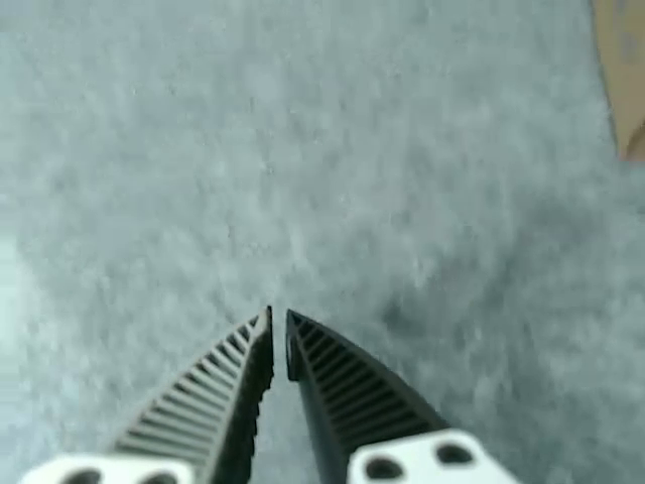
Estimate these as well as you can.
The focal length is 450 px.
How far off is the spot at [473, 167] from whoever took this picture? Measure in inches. Estimated at 7.8 inches.
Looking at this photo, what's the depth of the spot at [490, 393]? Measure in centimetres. The spot at [490, 393] sits about 15.5 centimetres away.
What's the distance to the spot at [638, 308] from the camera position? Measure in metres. About 0.160 metres from the camera.
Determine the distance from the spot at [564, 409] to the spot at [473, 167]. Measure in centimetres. They're about 10.0 centimetres apart.
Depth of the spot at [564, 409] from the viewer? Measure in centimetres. Depth: 14.9 centimetres.
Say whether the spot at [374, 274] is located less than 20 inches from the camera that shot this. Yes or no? yes
